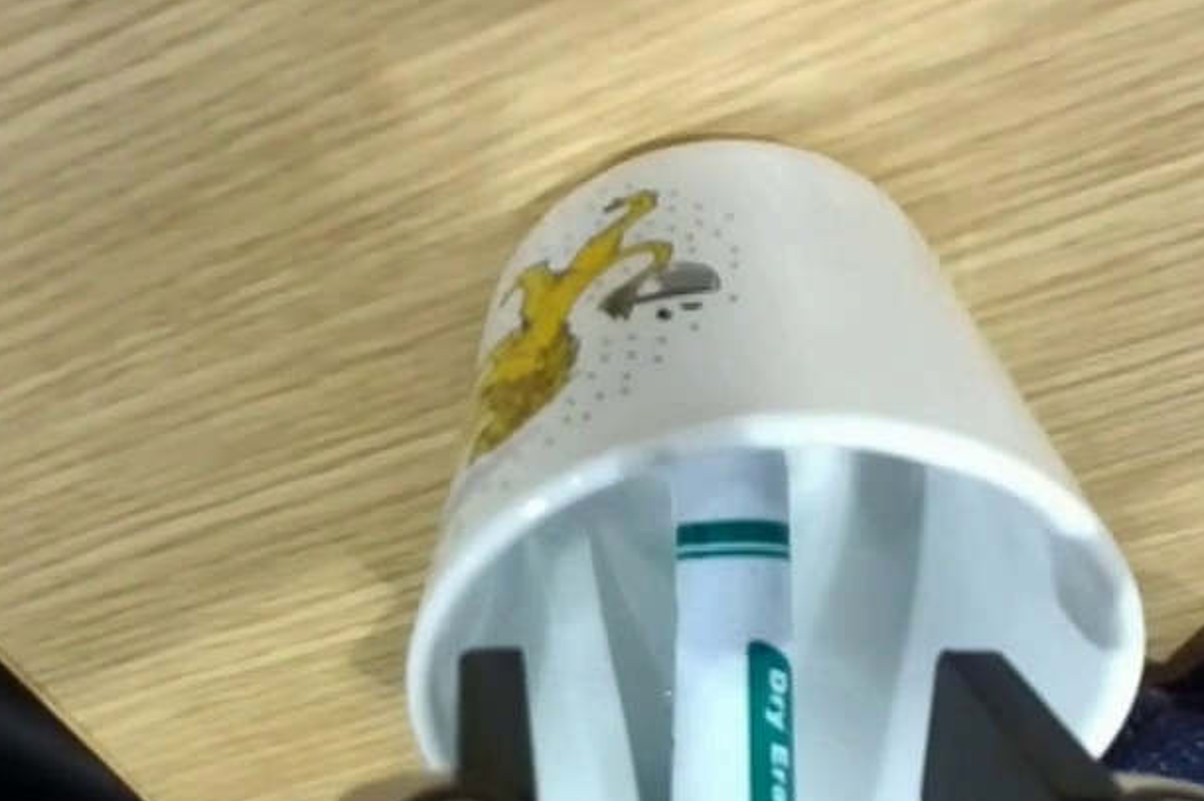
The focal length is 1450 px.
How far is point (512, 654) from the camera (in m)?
0.16
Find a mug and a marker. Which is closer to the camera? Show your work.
Mug: at (804, 322), depth ≈ 17.9 cm
Marker: at (715, 782), depth ≈ 21.3 cm
Comparison: 17.9 < 21.3
Closer to the camera: mug
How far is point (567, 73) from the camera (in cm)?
22.4
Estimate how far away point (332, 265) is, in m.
0.25
